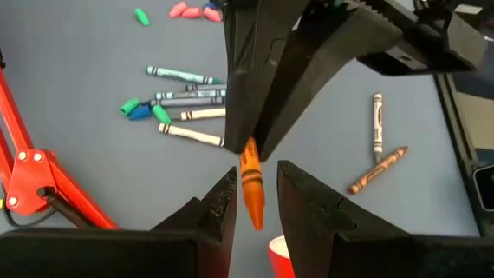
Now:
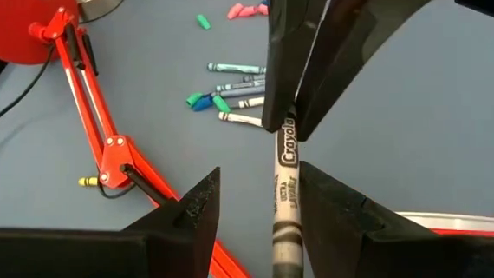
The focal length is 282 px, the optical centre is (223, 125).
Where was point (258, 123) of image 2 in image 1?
[204, 139]
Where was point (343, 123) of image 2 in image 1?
[284, 143]
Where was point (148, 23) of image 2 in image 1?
[73, 8]
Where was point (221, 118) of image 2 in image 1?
[161, 131]
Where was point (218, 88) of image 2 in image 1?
[158, 96]
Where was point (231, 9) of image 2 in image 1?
[174, 8]
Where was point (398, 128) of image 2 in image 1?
[330, 149]
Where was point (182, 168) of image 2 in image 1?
[115, 186]
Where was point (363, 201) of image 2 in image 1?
on the gripper
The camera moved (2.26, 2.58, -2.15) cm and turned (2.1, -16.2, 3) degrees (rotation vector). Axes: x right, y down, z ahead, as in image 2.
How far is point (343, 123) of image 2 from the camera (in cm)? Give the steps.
In image 1: (284, 143)
Lens distortion: small
Without the rotation = (284, 143) rotated by (-2.1, 16.2, -3) degrees = (377, 150)
Shift in x = 377 - 343 = 34 px
Pixels from centre = 377 - 223 = 154 px
Depth = (focal length * move right - pixels from centre * move ahead) / shift = (282 * 2.26 - 154 * (-2.15)) / 34 = (637.32 - (-331.1)) / 34 = 968.42 / 34 = 28.5 cm
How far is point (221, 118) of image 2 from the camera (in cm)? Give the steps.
In image 1: (161, 131)
Lens distortion: small
Without the rotation = (161, 131) rotated by (-2.1, 16.2, -3) degrees = (242, 142)
Shift in y = 142 - 118 = 24 px
Pixels from centre = 142 - 125 = 17 px
Depth = (focal length * move down - pixels from centre * move ahead) / shift = (282 * 2.58 - 17 * (-2.15)) / 24 = (727.56 - (-36.55)) / 24 = 764.11 / 24 = 31.8 cm
